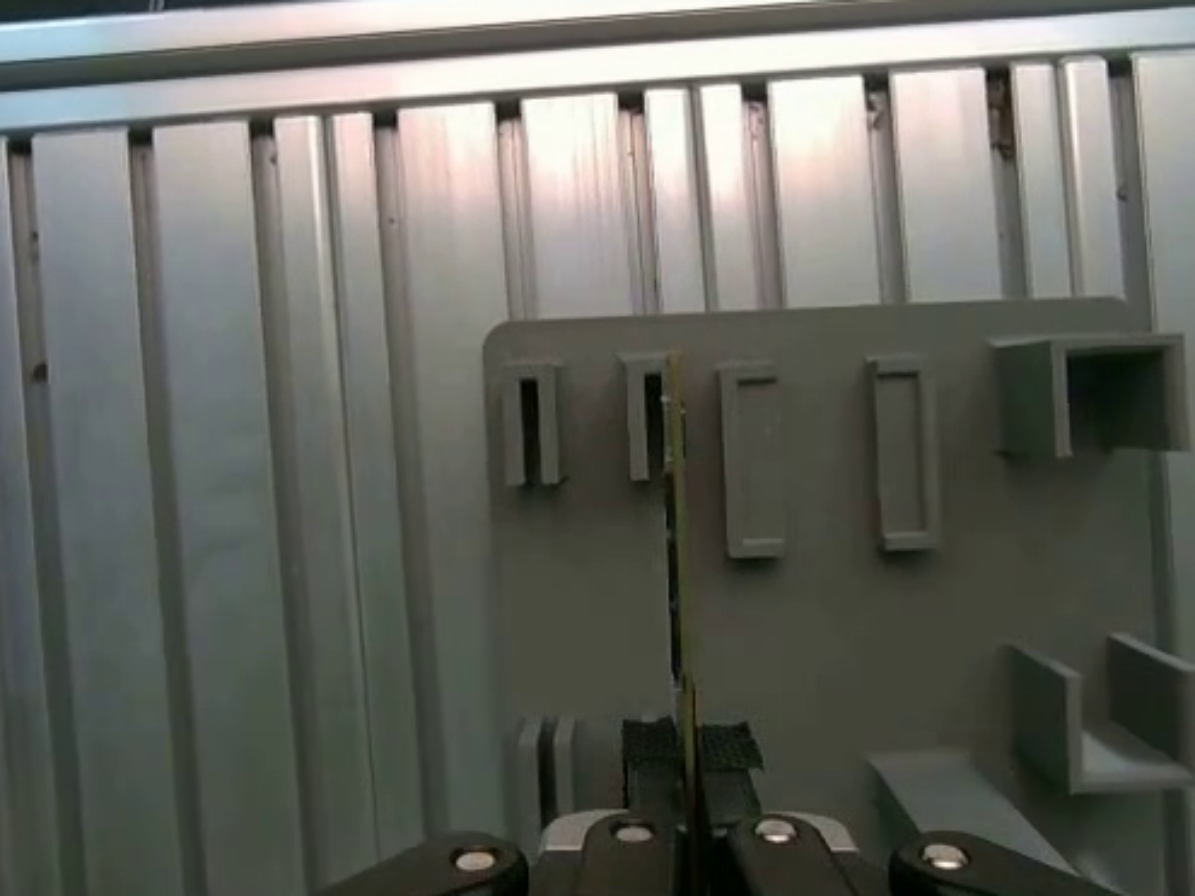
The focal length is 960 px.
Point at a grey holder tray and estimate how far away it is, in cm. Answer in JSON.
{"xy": [920, 479], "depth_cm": 29.0}
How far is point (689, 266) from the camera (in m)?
0.308
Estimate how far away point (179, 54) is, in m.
0.307
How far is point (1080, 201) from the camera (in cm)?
30.8
